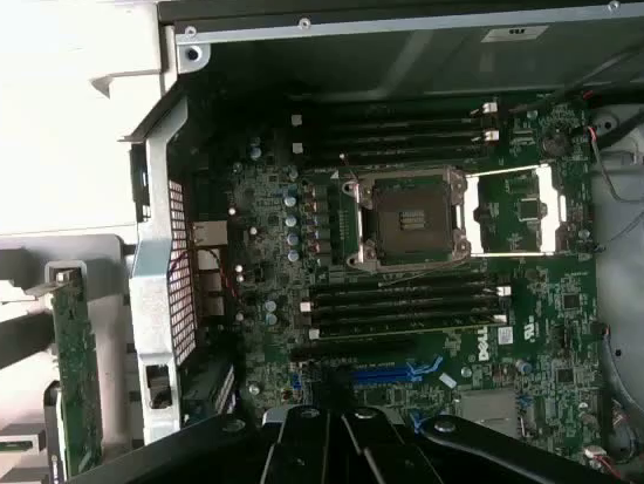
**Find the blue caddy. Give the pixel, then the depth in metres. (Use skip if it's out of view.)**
skip

**Give a pixel on the motherboard, and its distance along the optical axis in metres. (Use skip if it's out of view.)**
(280,312), 0.350 m

**Depth of the point at (131,470) from the viewer?**
approximately 0.085 m

**From where the camera sits, does the point at (501,355) lie nearer than the point at (404,13)? Answer yes or no.**
no

